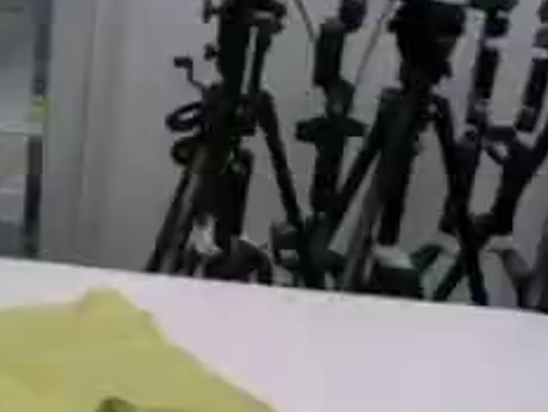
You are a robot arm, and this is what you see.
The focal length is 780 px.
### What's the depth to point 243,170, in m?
Point 243,170 sits about 1.017 m away.

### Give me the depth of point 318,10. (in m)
Estimated at 1.541 m.

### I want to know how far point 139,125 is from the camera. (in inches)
That's 59.0 in.

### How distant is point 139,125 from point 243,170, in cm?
I'd say 54.0 cm.

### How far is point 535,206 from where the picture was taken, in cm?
The depth is 151.2 cm.

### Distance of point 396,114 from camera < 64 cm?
no

